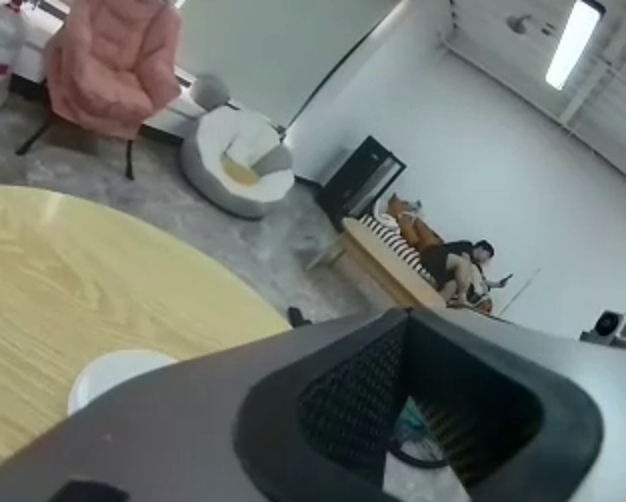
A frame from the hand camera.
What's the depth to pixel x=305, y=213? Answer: The depth at pixel x=305, y=213 is 3.0 metres.
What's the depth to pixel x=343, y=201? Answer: The depth at pixel x=343, y=201 is 3.4 metres.
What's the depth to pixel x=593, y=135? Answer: The depth at pixel x=593, y=135 is 2.1 metres.
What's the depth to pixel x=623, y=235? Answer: The depth at pixel x=623, y=235 is 2.2 metres.
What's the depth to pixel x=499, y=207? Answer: The depth at pixel x=499, y=207 is 2.9 metres.
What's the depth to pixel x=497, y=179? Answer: The depth at pixel x=497, y=179 is 2.8 metres.
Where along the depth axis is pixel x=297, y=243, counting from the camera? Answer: Pixel x=297, y=243 appears at a camera distance of 2.5 metres.
